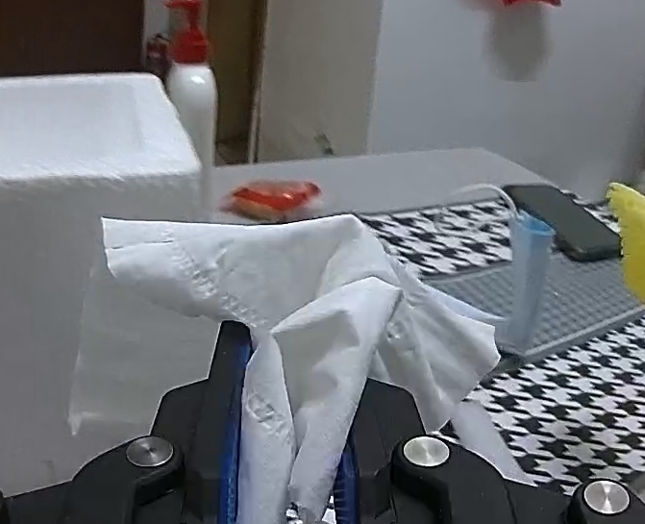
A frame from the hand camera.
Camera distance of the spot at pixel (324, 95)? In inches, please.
71.5in
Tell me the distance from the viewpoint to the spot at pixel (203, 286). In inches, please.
4.5in
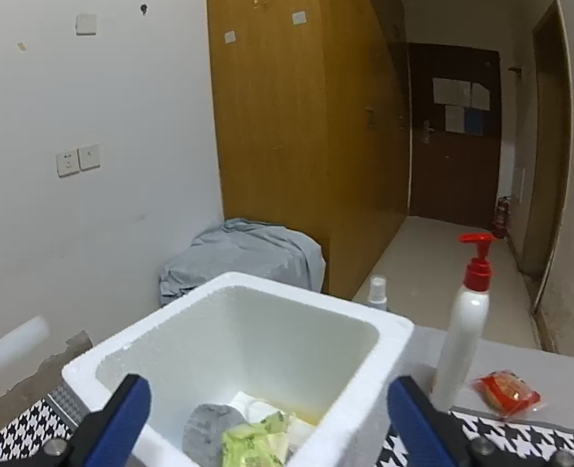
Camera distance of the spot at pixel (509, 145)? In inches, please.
114.3in
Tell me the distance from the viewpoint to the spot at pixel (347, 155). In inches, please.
62.1in
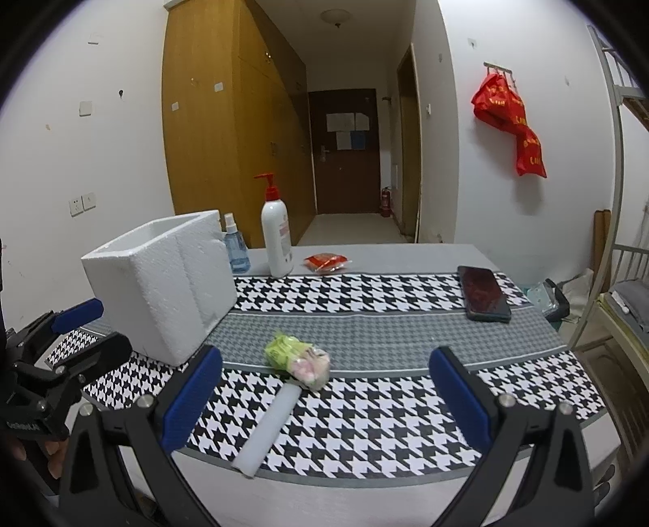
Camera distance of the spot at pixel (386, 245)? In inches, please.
23.3in
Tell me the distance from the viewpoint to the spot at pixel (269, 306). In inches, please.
15.6in
